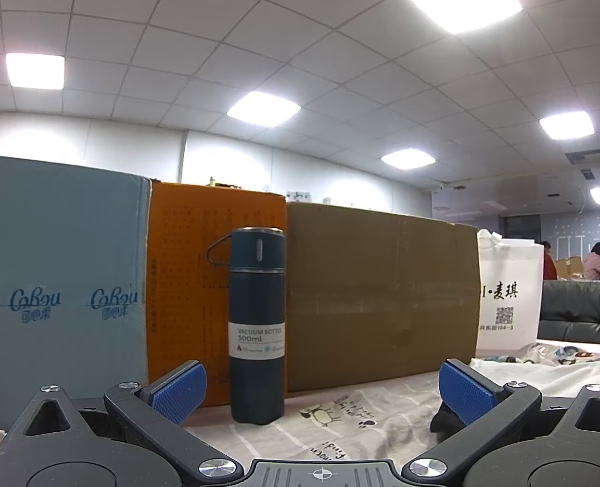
**Question:** Which is the far one, the cardboard boxes at [380, 291] or the dark vacuum bottle at [257, 324]?
1) the cardboard boxes
2) the dark vacuum bottle
**Answer:** 1) the cardboard boxes

**Question:** Which is the far one, pixel [368, 408] or pixel [315, 353]?
1) pixel [315, 353]
2) pixel [368, 408]
**Answer:** 1) pixel [315, 353]

**Question:** Which is the far one, pixel [276, 59] or pixel [130, 244]?
1) pixel [276, 59]
2) pixel [130, 244]
**Answer:** 1) pixel [276, 59]

**Question:** Which is the far one, pixel [481, 213] or pixel [415, 165]?
1) pixel [481, 213]
2) pixel [415, 165]
**Answer:** 1) pixel [481, 213]

**Question:** What's the camera depth reading for pixel [95, 104]?
1) 2930 mm
2) 5060 mm
**Answer:** 1) 2930 mm

**Question:** Determine the distance from the cardboard boxes at [380, 291] to the dark vacuum bottle at [257, 324].
1) 236 mm
2) 337 mm
**Answer:** 1) 236 mm

**Question:** I want to know how far pixel [481, 213] is from pixel [276, 59].
1) 2354 mm
2) 8499 mm
3) 1239 mm
4) 4473 mm
**Answer:** 4) 4473 mm

